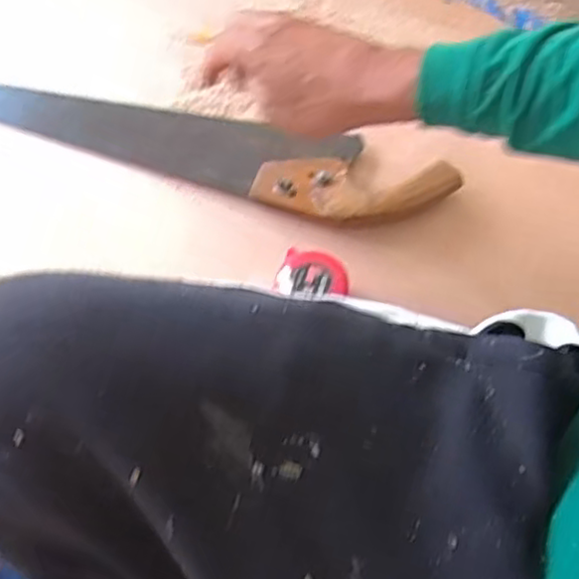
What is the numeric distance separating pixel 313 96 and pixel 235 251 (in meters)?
0.197

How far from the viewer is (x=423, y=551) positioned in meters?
0.330

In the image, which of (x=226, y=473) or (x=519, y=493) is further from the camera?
(x=519, y=493)

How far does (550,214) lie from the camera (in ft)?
2.122

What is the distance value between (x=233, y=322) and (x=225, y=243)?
1.003 feet

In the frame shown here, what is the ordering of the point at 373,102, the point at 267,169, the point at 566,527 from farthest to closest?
the point at 267,169 > the point at 373,102 > the point at 566,527

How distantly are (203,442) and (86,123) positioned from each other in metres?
0.450

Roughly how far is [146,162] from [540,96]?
36.1 centimetres

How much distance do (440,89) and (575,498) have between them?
0.852ft

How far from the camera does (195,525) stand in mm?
297

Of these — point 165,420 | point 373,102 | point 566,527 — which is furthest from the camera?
point 373,102

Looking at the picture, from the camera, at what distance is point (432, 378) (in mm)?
369

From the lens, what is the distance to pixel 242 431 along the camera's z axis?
316mm

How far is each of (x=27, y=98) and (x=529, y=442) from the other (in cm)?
56.0

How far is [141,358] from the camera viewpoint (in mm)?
306

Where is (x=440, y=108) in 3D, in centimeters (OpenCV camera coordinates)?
(9.7, -11.6, 45.7)

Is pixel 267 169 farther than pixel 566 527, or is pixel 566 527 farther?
pixel 267 169

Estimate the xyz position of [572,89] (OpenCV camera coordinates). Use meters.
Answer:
(0.163, -0.114, 0.413)

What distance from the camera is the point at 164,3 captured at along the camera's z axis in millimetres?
778

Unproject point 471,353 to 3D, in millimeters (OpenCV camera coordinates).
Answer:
(100, 36, 380)

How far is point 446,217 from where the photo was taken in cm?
64.5

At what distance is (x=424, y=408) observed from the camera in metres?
0.359

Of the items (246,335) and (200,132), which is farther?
(200,132)
